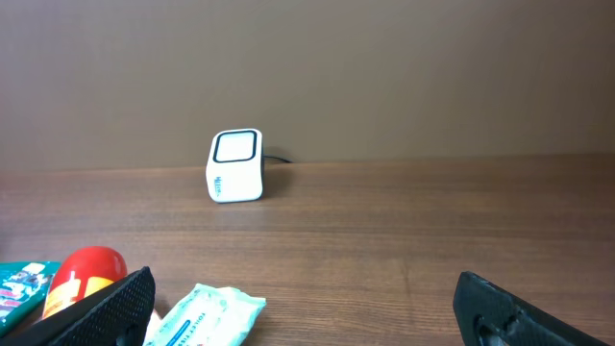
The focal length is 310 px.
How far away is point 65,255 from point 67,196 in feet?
0.706

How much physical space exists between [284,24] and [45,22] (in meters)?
0.445

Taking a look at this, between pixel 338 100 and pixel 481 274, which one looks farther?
pixel 338 100

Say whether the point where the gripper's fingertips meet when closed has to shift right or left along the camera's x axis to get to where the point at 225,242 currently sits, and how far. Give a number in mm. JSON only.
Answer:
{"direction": "left", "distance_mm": 108}

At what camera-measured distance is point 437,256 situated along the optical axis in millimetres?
368

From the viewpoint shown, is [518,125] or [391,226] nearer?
[391,226]

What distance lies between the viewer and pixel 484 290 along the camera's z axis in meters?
0.080

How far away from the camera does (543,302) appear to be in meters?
0.298

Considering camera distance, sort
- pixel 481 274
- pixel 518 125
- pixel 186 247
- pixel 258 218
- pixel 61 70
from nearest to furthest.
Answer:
pixel 481 274 → pixel 186 247 → pixel 258 218 → pixel 518 125 → pixel 61 70

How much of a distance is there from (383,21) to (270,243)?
0.400 m

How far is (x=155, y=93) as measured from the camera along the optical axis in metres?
0.609

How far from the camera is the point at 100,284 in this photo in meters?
0.266

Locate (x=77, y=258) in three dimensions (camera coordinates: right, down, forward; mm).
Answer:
(-213, 81, 289)

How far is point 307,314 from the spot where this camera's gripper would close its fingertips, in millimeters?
238

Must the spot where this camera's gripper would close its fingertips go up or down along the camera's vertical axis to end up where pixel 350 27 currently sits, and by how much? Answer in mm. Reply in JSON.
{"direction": "up", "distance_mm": 278}

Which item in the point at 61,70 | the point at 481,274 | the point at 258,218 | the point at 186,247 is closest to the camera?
the point at 481,274

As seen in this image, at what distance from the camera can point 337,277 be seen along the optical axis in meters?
0.351

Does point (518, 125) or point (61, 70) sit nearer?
point (518, 125)

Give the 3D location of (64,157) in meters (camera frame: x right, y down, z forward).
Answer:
(-0.540, -0.033, 0.695)

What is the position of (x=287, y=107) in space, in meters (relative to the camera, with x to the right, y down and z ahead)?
(-0.032, -0.124, 0.596)

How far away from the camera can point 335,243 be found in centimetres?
40.3

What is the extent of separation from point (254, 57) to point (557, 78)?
1.724 ft

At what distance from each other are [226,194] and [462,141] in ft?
1.466

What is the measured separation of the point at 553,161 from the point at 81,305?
0.705 m

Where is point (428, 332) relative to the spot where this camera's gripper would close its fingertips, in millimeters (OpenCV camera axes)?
(112, 110, 186)

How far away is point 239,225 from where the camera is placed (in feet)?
1.507

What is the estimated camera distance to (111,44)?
574 mm
